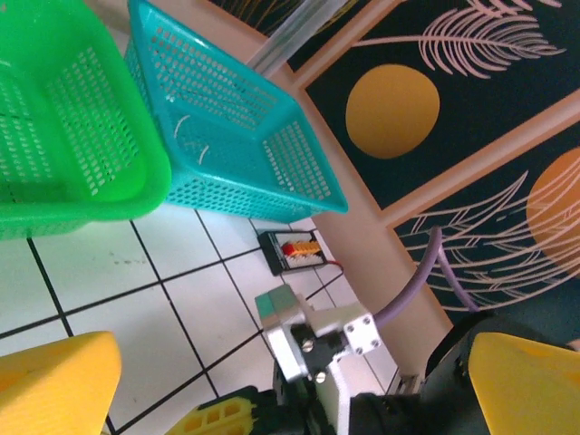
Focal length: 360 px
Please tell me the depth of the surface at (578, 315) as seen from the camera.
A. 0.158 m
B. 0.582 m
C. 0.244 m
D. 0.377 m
B
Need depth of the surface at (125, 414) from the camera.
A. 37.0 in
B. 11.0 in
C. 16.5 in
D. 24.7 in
B
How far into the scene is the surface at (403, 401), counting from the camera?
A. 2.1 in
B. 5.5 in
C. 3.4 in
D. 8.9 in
D
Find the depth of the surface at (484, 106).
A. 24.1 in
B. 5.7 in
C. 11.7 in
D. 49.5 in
A
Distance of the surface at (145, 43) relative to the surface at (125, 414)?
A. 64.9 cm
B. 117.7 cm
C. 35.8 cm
C
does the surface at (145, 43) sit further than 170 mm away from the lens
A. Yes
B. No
A
